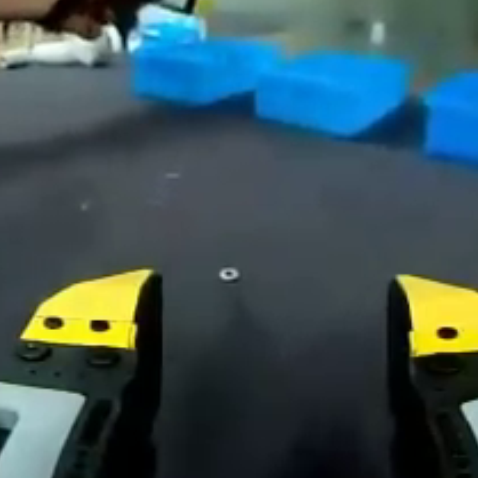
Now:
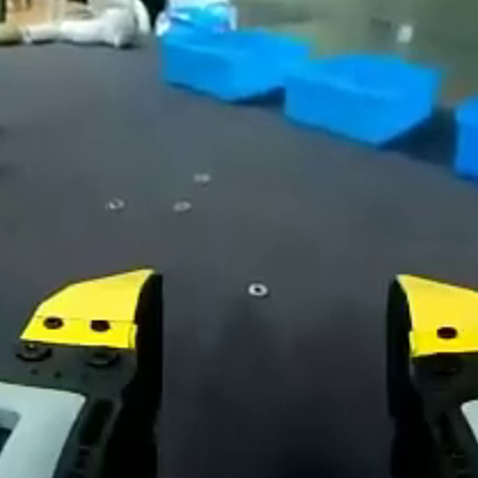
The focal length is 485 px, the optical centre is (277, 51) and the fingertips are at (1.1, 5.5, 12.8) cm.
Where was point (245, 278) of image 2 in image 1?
[219, 266]
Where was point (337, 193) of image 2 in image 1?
[309, 183]
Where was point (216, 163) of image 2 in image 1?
[189, 165]
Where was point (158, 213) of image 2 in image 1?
[136, 216]
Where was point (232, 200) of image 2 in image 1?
[208, 199]
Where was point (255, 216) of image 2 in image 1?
[228, 210]
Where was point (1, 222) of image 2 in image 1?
out of view
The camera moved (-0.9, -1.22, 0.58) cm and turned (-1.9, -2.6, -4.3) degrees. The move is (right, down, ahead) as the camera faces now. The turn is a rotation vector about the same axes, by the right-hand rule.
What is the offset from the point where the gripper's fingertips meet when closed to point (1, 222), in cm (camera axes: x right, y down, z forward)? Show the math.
Match in image 1: out of view, so can't triangulate
Estimated depth ~ 23.1 cm
Right of the camera ~ -15.7 cm
Down from the camera ~ 9.8 cm
From the fingertips = (right, down, depth) - fingertips = (-15.7, 9.8, 23.1) - (1.1, 5.5, 12.8) = (-16.8, 4.3, 10.3) cm
If I closed now, would that point be between the fingertips? no
